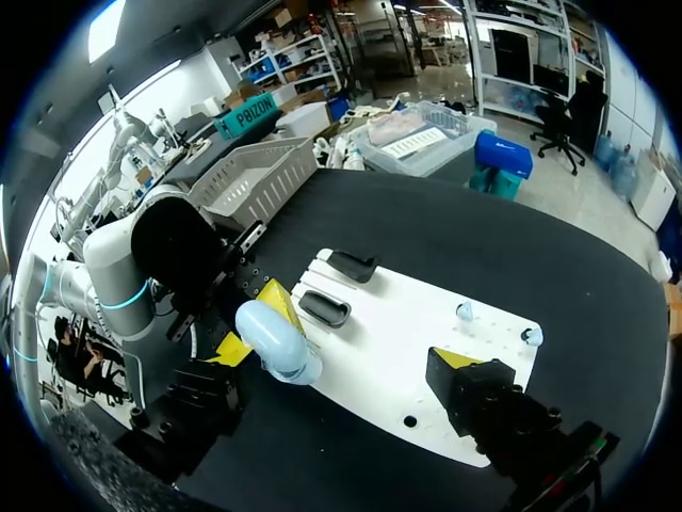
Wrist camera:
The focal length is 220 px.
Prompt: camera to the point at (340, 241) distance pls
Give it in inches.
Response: 12.7

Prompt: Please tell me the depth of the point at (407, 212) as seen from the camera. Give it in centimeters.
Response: 31.8

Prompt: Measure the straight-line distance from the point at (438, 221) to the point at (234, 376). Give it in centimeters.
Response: 30.1

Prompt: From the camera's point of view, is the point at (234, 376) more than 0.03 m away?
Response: yes

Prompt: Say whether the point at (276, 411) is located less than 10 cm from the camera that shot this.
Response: no

